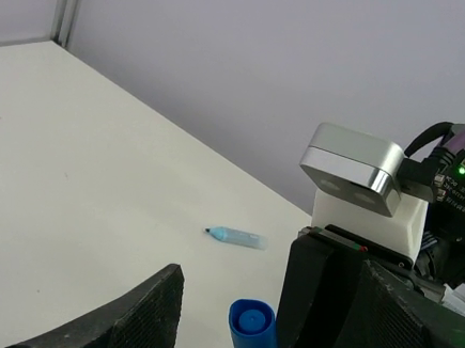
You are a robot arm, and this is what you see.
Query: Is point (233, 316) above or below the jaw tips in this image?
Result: below
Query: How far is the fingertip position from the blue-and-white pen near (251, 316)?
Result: 2.0 cm
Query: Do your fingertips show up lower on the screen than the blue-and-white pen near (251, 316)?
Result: no
